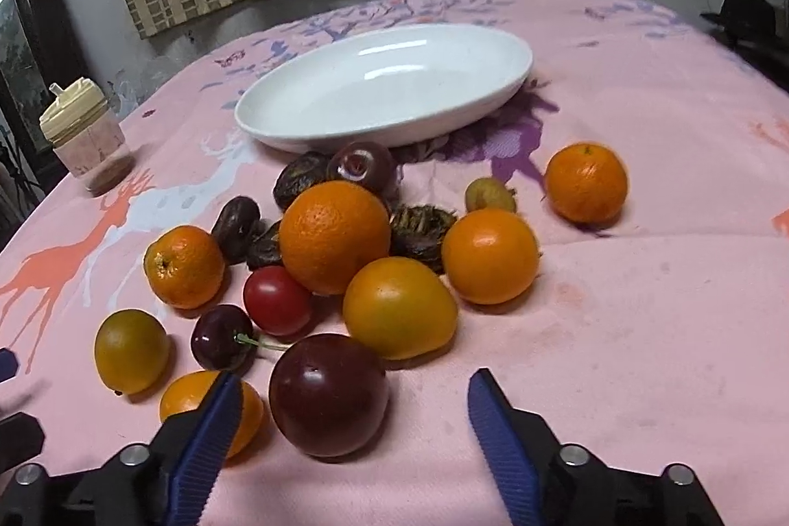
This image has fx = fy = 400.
From the lens, the red tomato at (276, 301) is about 160 mm away.
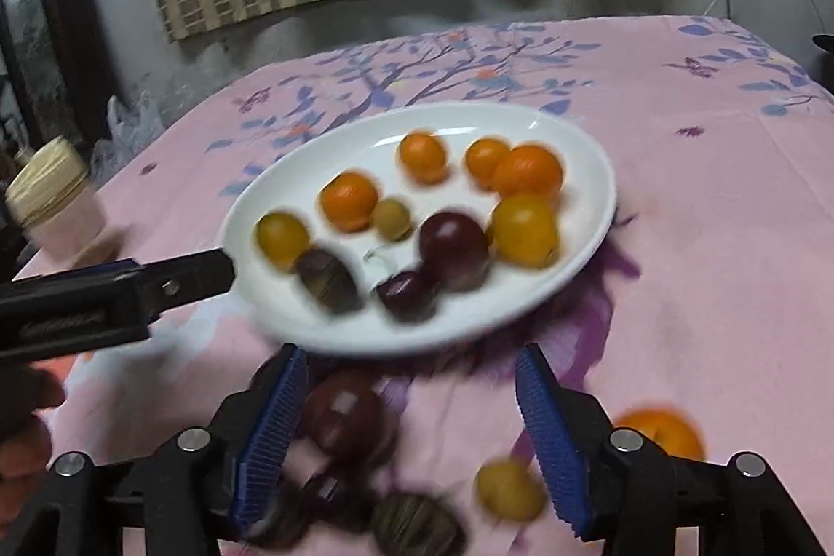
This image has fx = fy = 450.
From the lens, the dark fruit at (452, 241) is about 221 mm away.
